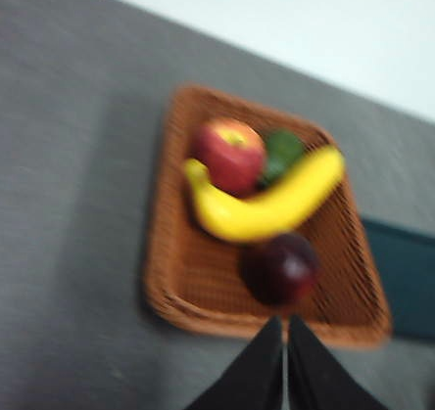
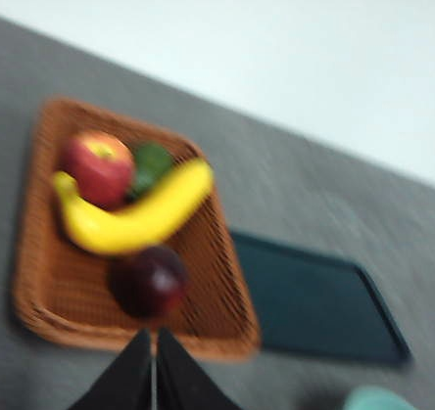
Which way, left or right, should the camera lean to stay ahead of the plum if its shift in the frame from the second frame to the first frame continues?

Right.

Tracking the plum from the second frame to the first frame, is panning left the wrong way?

Yes.

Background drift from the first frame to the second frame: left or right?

Left.

